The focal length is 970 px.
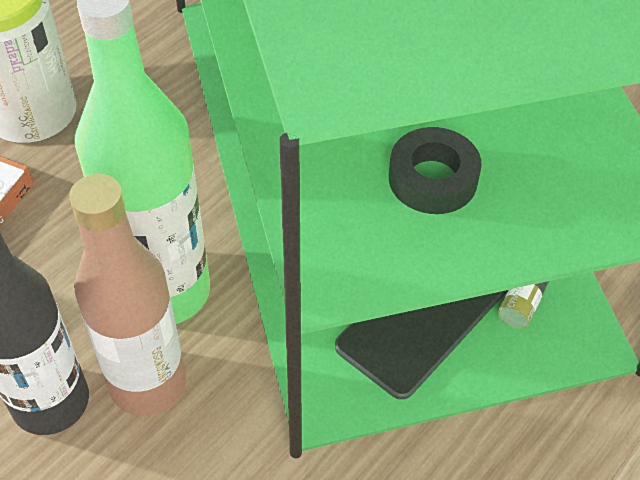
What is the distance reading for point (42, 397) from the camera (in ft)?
2.226

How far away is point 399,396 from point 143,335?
0.206 meters

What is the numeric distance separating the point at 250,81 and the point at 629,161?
0.893ft

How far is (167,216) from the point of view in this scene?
67.4cm

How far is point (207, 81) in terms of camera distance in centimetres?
93.9

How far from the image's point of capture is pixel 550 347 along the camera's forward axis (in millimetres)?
767

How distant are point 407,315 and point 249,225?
0.162m

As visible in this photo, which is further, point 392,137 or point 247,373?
point 247,373

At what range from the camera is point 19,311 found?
0.606 metres

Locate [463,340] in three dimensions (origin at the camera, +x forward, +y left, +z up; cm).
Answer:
(77.0, -11.4, -8.0)

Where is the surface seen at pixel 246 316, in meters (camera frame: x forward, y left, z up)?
(0.787, 0.060, -0.062)

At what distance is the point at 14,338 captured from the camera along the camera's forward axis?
0.613 meters

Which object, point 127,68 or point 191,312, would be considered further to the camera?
point 191,312

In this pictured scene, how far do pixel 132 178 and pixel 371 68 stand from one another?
0.736 feet

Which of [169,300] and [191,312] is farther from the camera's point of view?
[191,312]

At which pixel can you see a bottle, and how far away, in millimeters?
(143, 153), 624 millimeters

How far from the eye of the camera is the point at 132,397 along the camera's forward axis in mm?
709

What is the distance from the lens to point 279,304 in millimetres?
788
